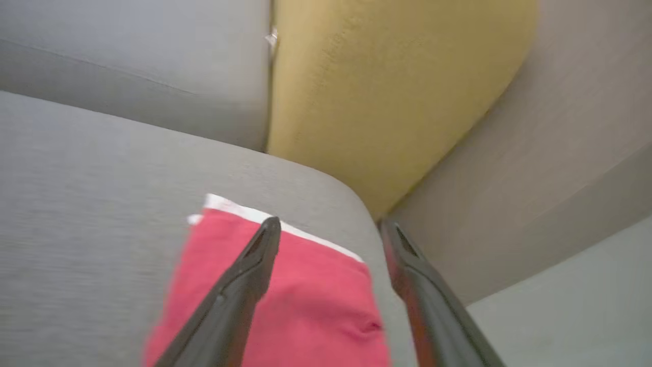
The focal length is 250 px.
From the camera, how far is the point at (x=503, y=68)?
about 13.2 inches
How much larger is the depth of the point at (x=472, y=18) than that of the point at (x=162, y=280)?
about 4.8 inches
what depth is the point at (x=160, y=246) at
about 7.2 inches
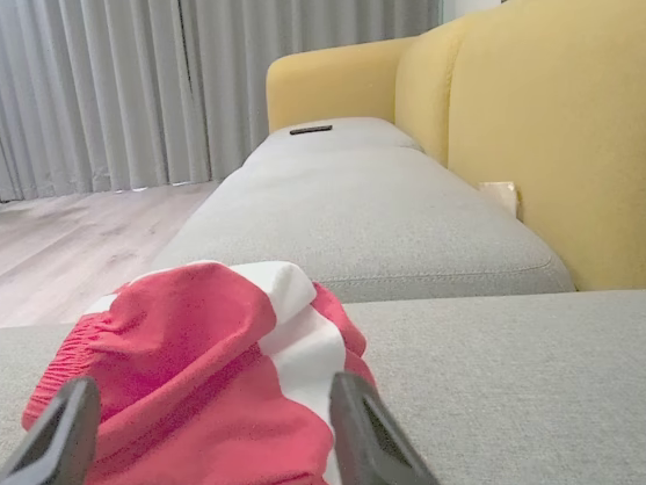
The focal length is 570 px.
From the camera, how far is the point at (x=155, y=110)?
about 153.8 inches
How much larger is the depth of the point at (x=194, y=71) than that of the point at (x=528, y=12)?
about 107.9 inches
what depth is the point at (x=438, y=60) at
about 73.0 inches
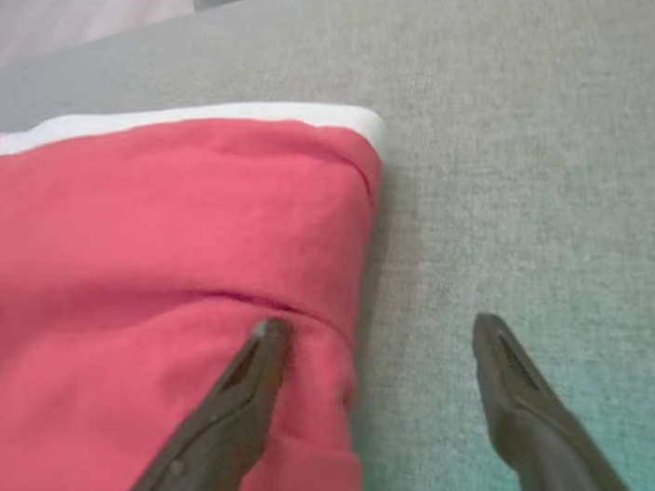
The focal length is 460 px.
From the camera, how far is the point at (x=233, y=260)?
about 4.1 inches
How much larger is the depth of the point at (x=241, y=216) than that of the point at (x=268, y=476)?
about 1.0 inches
what depth is the point at (x=368, y=336) at
about 5.2 inches
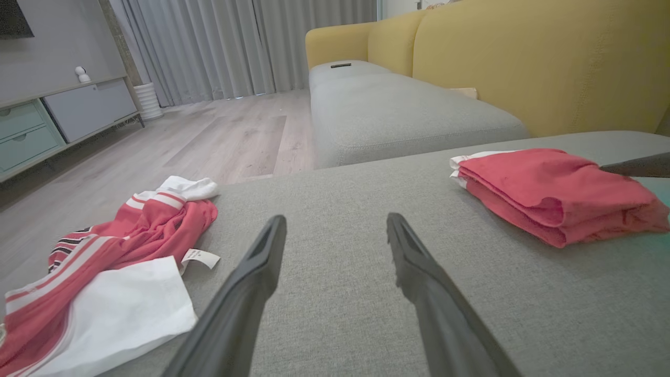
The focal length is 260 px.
From the camera, how far is the point at (x=594, y=166)?
about 10.4 inches
How much larger is the depth of the point at (x=196, y=33) than that of the point at (x=511, y=325)?
about 116.5 inches
what depth is the point at (x=55, y=140) at
about 63.6 inches
